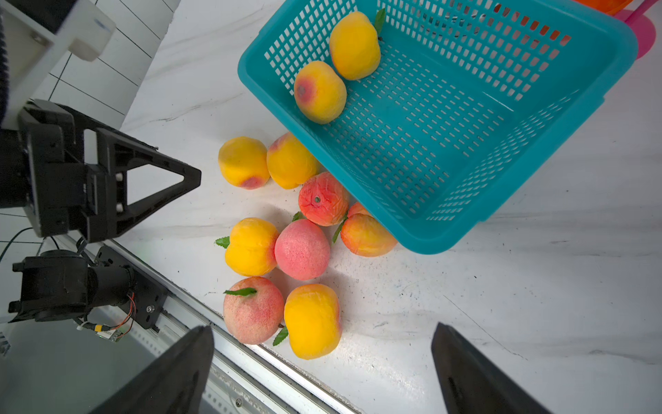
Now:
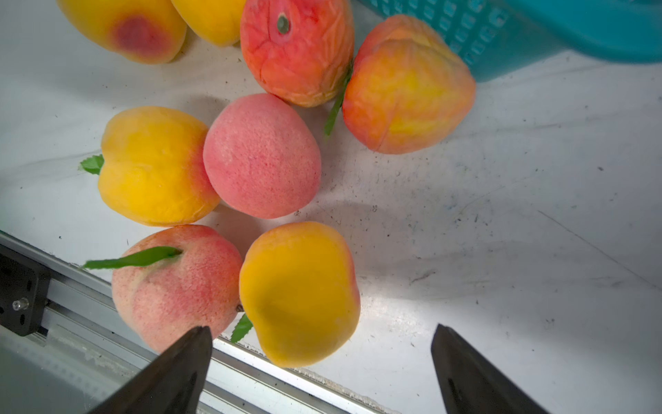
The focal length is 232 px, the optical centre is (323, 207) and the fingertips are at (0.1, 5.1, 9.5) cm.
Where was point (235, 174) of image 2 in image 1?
[289, 259]
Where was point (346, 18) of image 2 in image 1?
[344, 198]
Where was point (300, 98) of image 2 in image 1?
[322, 224]
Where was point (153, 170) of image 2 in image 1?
[253, 251]
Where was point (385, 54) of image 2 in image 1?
[355, 221]
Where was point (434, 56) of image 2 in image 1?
[376, 224]
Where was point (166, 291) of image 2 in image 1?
[252, 309]
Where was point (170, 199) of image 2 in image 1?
[257, 265]
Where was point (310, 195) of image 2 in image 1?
[322, 271]
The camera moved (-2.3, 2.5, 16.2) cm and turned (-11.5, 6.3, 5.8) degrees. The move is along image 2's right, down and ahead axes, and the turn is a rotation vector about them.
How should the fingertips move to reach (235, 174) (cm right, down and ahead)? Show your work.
Same point in image 1: (289, 259)
Lens distortion: small, but non-square pixels can throw off triangulation
Estimated depth ≈ 12.9 cm
Right of the camera = (x - centre x) · depth / focal length = (235 - 323) · 12.9 / 232 = -4.9 cm
Down from the camera = (y - centre y) · depth / focal length = (174 - 207) · 12.9 / 232 = -1.8 cm
From the fingertips = (right, down, depth) - fingertips = (-4.9, -1.8, 12.9) - (0.1, 5.1, 9.5) = (-5.0, -6.9, 3.4) cm
Between the fingers? no
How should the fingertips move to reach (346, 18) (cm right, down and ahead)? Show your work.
Same point in image 1: (344, 198)
Lens distortion: small, but non-square pixels can throw off triangulation
Estimated depth ≈ 12.4 cm
Right of the camera ≈ 1.2 cm
Down from the camera ≈ -9.4 cm
From the fingertips = (right, down, depth) - fingertips = (1.2, -9.4, 12.4) - (0.1, 5.1, 9.5) = (1.1, -14.5, 2.9) cm
Between the fingers? no
